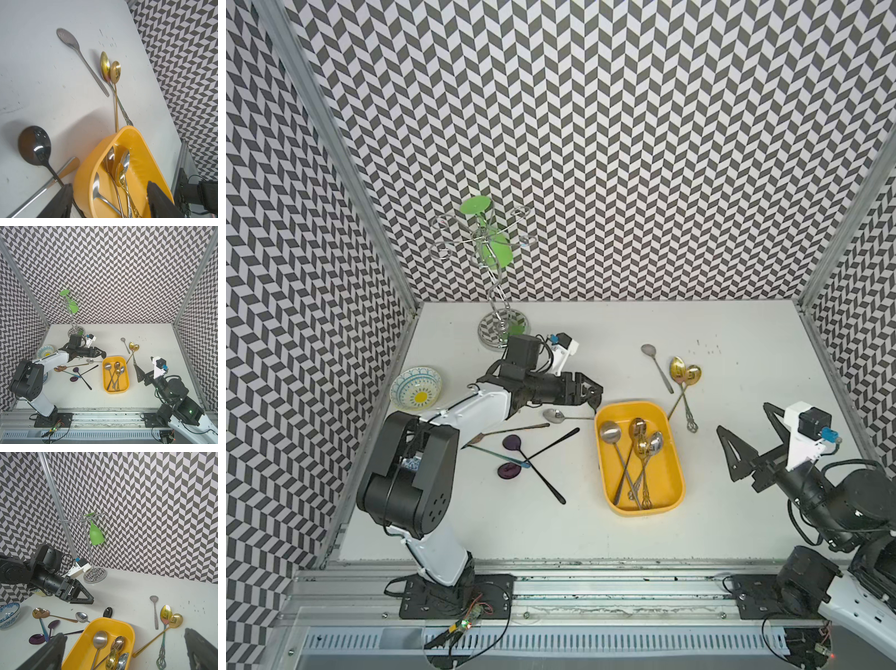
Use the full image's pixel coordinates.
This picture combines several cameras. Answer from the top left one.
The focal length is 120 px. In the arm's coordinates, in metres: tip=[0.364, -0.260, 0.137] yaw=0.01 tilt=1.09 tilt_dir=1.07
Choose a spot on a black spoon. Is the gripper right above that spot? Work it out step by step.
Black spoon: at (34, 145)
Where the gripper would land: (48, 181)
Error right in the picture ≈ -0.033 m
Error up in the picture ≈ 0.040 m
Picture right, in the arm's axes = (cos(yaw), sin(yaw)) = (cos(0.01), sin(0.01)) = (1.000, 0.010)
Picture up, in the arm's axes = (-sin(yaw), cos(yaw)) = (-0.010, 1.000)
Move = error right · picture right + error up · picture up = -0.033 · (1.000, 0.010) + 0.040 · (-0.010, 1.000) = (-0.033, 0.040) m
Goal = tip + move = (0.364, -0.260) + (-0.033, 0.040) = (0.331, -0.220) m
Length of the move = √((-0.033)² + 0.040²) = 0.052 m
Lined up (within 0.02 m)? 0.052 ≥ 0.02, so no
